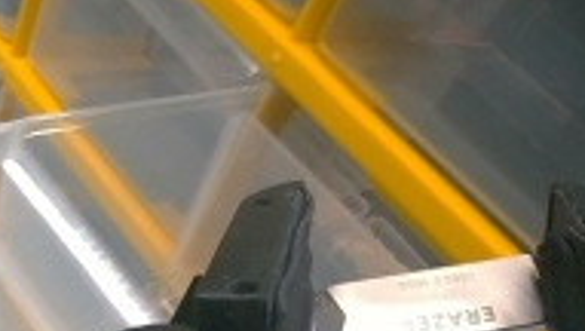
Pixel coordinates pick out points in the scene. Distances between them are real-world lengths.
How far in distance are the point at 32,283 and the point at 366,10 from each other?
104 millimetres

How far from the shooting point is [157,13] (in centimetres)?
21.6

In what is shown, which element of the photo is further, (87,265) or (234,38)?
(234,38)

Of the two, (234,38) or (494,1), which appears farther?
(234,38)

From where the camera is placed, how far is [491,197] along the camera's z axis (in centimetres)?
16.2

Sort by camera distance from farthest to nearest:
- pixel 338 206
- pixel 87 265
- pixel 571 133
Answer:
pixel 338 206 → pixel 571 133 → pixel 87 265

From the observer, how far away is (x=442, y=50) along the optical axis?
16.5cm

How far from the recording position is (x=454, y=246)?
0.535ft

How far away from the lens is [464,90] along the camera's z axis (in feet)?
0.53

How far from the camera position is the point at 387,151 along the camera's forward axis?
173 millimetres

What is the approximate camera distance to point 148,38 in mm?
238

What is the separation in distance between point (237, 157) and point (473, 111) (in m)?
0.07

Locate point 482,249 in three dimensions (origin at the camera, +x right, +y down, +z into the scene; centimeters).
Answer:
(4.7, 2.1, 15.8)

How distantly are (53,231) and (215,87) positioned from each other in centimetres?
8.7

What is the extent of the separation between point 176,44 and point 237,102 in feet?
0.11

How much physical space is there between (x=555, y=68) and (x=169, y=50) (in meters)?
0.13

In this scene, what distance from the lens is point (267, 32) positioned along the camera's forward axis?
0.19m

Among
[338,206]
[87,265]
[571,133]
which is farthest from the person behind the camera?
[338,206]

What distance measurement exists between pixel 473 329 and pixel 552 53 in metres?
0.09

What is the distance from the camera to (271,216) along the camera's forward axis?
9.2 centimetres

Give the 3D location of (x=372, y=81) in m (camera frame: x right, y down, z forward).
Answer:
(0.022, -0.023, 0.180)

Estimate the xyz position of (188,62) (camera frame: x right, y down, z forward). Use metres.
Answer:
(-0.031, -0.031, 0.210)

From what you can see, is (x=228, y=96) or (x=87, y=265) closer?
(x=87, y=265)
